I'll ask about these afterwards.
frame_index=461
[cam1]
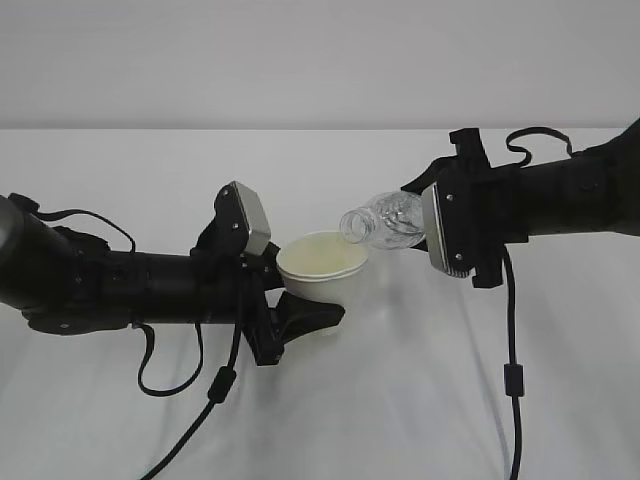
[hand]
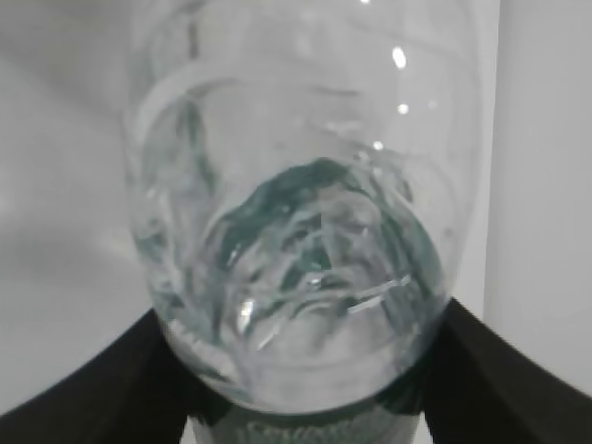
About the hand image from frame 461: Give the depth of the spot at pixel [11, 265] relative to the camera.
around 17.5 cm
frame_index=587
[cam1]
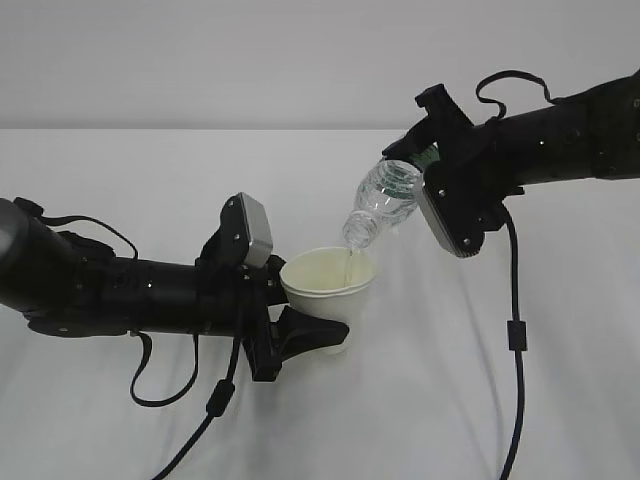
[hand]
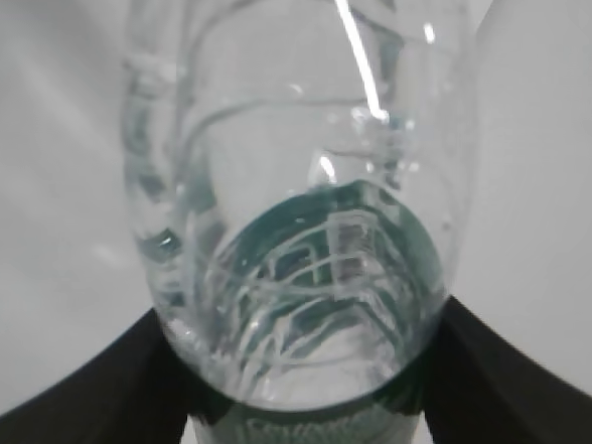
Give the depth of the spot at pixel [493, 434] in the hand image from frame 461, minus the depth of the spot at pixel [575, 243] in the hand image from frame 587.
-29.5 cm
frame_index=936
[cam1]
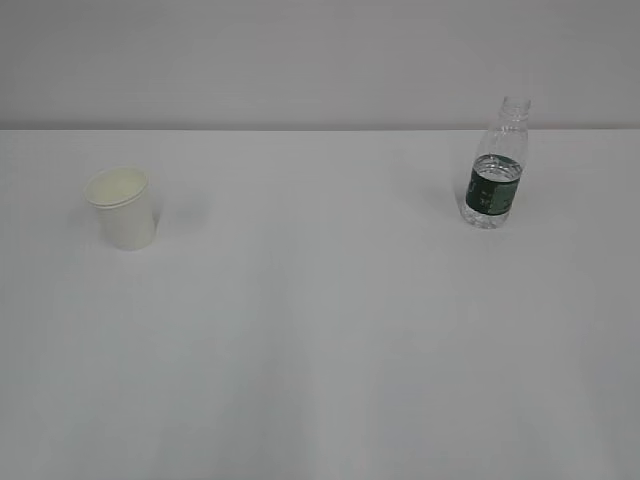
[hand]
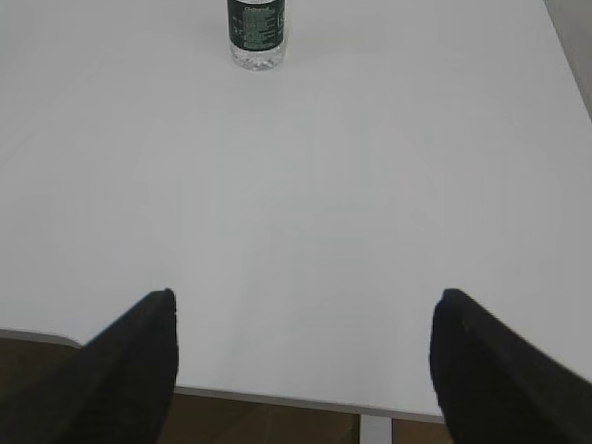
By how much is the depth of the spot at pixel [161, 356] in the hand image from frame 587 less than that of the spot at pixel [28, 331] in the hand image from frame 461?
8.6 cm
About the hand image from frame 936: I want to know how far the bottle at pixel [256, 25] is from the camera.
around 49.3 cm
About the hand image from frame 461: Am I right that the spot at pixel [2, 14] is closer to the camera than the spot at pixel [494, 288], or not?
yes
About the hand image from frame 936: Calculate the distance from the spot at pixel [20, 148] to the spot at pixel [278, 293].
around 27.3 cm
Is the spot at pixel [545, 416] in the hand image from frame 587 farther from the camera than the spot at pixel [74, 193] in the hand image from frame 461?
no
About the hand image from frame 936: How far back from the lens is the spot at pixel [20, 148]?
around 45.1 cm
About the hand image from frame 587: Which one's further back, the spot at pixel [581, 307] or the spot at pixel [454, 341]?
the spot at pixel [581, 307]
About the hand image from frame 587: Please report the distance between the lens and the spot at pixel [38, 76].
around 19.7 cm
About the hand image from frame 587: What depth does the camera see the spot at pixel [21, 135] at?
around 20.0 cm
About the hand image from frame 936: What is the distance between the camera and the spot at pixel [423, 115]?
around 50.7 cm
